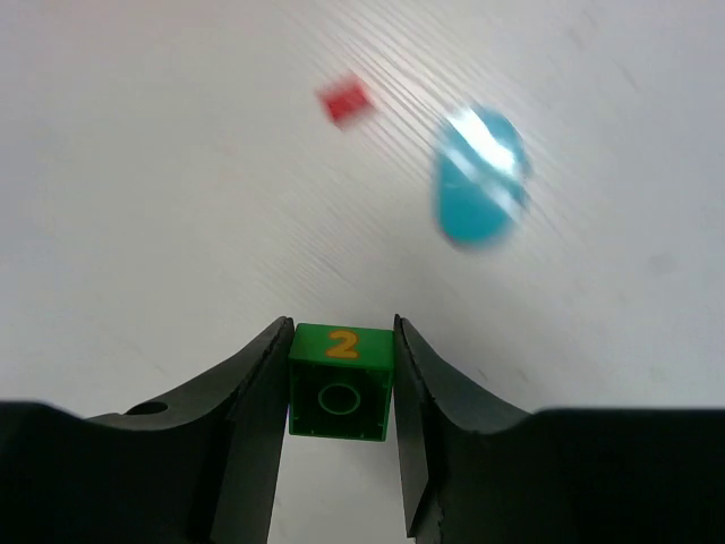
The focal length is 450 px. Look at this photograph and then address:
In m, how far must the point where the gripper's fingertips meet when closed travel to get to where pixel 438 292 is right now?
0.118

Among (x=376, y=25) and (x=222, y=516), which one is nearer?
(x=222, y=516)

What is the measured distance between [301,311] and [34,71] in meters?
0.231

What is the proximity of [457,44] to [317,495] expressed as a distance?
285 mm

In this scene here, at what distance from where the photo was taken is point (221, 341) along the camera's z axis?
11.29 inches

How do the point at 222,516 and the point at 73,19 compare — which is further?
the point at 73,19

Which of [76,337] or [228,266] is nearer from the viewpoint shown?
[228,266]

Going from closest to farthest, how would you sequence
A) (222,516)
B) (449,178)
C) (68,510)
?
(68,510)
(222,516)
(449,178)

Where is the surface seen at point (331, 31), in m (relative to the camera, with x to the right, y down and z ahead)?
(-0.017, -0.137, 0.243)

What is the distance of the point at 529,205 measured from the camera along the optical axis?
239 millimetres

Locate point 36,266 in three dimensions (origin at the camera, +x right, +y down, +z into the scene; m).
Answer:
(-0.226, -0.008, 0.304)

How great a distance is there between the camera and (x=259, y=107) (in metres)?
0.258

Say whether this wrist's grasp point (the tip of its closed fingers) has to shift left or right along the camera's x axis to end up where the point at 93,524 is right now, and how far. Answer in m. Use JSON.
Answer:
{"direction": "left", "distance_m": 0.020}

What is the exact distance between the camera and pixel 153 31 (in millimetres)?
262

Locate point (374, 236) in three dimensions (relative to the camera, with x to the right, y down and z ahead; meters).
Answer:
(0.007, -0.025, 0.257)

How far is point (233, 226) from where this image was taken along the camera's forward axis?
10.72 inches

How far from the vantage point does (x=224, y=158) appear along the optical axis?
0.874 feet

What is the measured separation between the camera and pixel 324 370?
13.3 cm

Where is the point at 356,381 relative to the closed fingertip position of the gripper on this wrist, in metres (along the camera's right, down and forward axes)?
(0.004, 0.015, -0.015)

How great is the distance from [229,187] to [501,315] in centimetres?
17.8

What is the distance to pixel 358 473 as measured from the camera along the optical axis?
11.16 inches

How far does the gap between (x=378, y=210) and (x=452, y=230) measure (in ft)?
0.172

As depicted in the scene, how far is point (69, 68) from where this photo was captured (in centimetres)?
27.6

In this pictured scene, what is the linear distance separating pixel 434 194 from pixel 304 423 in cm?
15.2

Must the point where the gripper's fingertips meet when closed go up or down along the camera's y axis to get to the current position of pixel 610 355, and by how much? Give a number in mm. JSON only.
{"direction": "down", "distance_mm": 26}

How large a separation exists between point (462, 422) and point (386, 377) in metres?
0.068

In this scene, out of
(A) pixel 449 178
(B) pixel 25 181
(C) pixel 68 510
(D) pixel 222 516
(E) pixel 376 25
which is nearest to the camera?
(C) pixel 68 510
